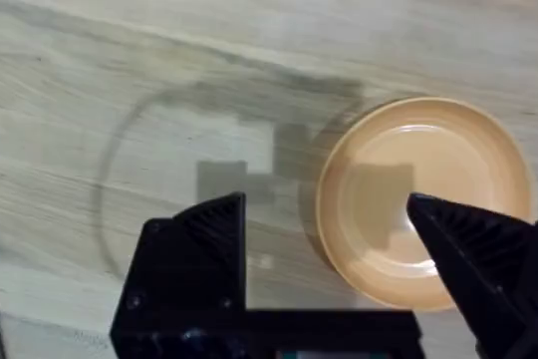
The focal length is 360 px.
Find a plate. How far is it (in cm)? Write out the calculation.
Location: (428, 146)
Endpoints: (344, 278), (492, 118)
Apparent span = sqrt((492 - 344)^2 + (278 - 118)^2) = 218 px
Actual span: about 18.4 cm
Distance = focal length * actual span / apparent span = 360 * 18.4 / 218 = 30.4 cm
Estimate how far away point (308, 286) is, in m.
0.327
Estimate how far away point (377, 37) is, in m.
0.314
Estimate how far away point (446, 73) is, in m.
0.314
